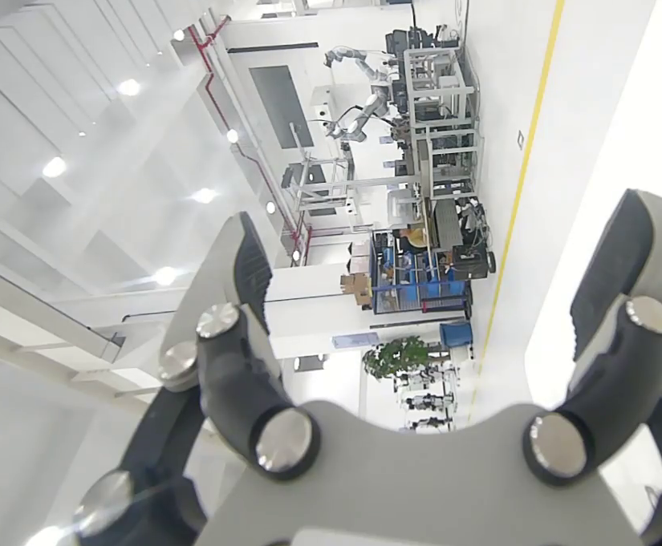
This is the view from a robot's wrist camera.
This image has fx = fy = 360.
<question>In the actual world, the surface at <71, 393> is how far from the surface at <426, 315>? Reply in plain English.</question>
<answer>Straight-line distance, the surface at <71, 393> to the surface at <426, 315>: 15.2 ft.</answer>
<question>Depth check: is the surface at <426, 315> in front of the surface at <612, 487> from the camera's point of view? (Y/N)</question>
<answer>N</answer>
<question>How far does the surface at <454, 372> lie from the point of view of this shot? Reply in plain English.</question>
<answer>The surface at <454, 372> appears at a camera distance of 21.4 ft.</answer>
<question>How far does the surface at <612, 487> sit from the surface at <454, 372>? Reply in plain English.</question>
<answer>The straight-line distance between the surface at <454, 372> and the surface at <612, 487> is 21.4 ft.</answer>
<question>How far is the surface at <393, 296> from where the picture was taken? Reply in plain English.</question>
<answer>The surface at <393, 296> lies at roughly 19.1 ft from the camera.</answer>
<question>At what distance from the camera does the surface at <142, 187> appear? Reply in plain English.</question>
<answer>The camera is separated from the surface at <142, 187> by 18.4 ft.</answer>
